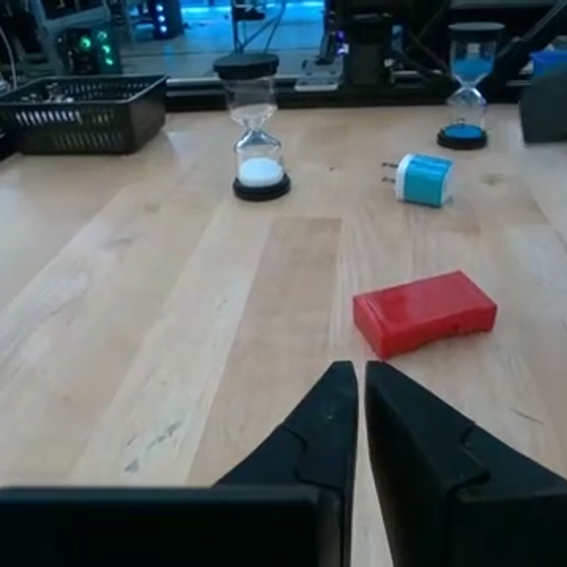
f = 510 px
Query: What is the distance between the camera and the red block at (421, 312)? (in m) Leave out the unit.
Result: 0.242
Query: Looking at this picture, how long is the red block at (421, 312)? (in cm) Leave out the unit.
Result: 6.4
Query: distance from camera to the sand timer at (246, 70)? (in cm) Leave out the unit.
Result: 34.5
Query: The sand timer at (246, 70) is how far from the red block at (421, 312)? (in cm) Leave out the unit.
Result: 21.3
